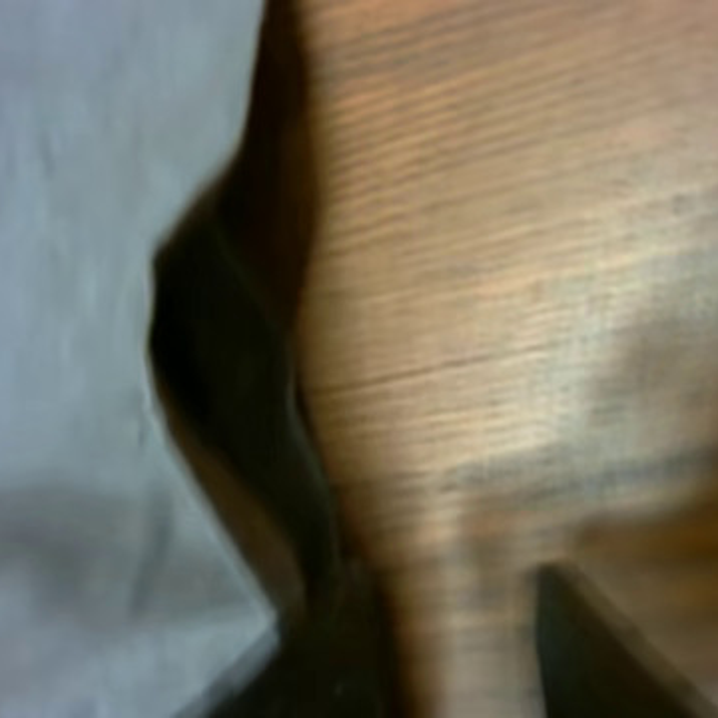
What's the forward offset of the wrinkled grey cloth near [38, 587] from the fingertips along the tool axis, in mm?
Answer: It's 46 mm.
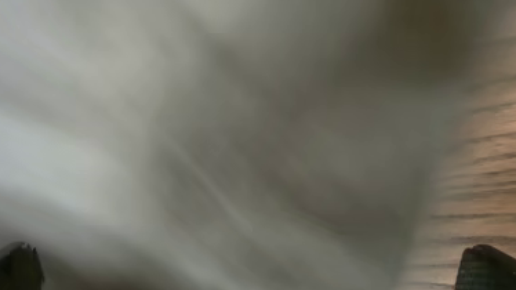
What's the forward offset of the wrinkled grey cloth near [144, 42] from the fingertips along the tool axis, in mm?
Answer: It's 66 mm.
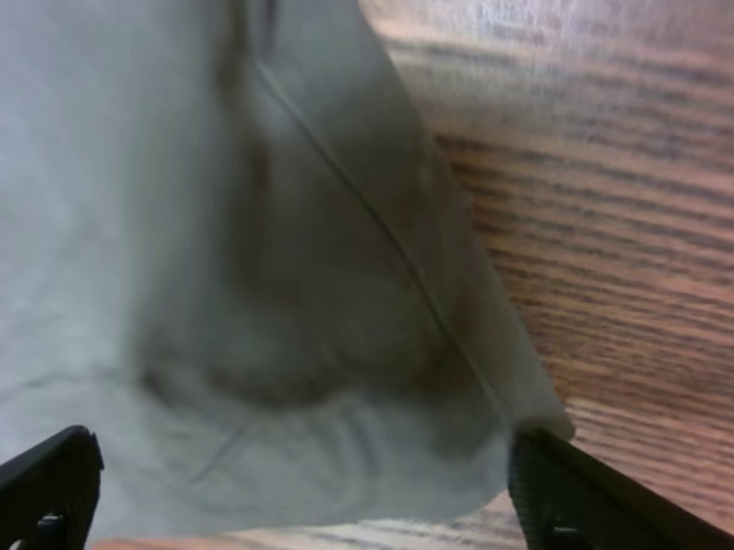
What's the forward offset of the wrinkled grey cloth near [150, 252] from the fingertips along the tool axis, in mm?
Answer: It's 43 mm.
